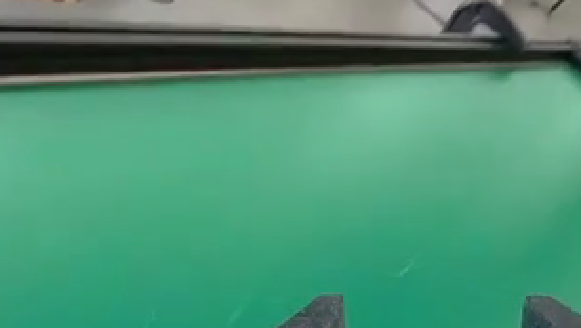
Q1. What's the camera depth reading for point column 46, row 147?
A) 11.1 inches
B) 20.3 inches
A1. A)

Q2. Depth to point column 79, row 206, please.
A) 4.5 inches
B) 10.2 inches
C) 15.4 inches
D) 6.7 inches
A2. B)

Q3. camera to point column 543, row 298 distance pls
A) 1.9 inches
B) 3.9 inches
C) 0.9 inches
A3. B)

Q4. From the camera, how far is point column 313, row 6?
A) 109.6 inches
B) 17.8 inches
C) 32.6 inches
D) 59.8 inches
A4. A)

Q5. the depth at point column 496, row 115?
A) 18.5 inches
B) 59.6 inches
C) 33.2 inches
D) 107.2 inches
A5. A)

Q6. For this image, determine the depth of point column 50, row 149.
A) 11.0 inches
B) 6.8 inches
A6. A)

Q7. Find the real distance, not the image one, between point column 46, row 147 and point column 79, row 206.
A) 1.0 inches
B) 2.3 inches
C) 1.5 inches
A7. C)

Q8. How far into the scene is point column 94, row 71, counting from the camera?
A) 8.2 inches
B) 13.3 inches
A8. B)

